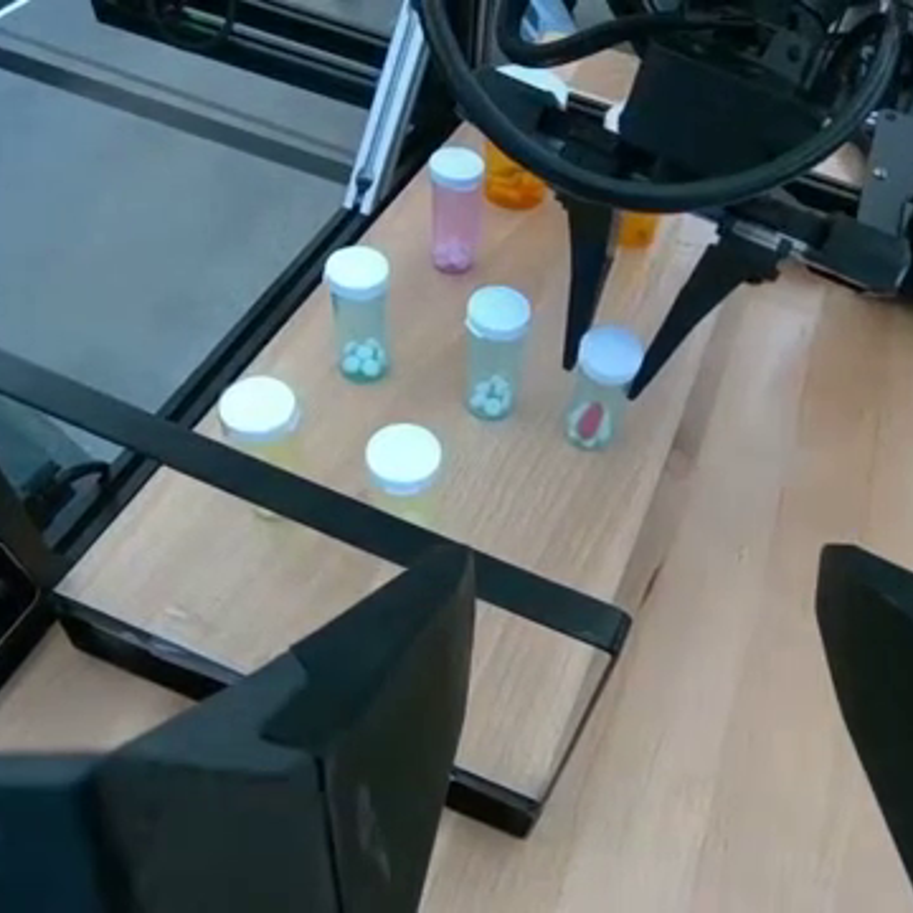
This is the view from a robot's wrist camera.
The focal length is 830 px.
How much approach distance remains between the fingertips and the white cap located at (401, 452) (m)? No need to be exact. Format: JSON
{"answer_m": 0.18}
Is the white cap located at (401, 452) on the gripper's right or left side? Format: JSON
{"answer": "left"}
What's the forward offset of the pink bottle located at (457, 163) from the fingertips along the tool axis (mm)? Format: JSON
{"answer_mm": 327}
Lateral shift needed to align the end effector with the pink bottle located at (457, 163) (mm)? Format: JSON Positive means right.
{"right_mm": -66}
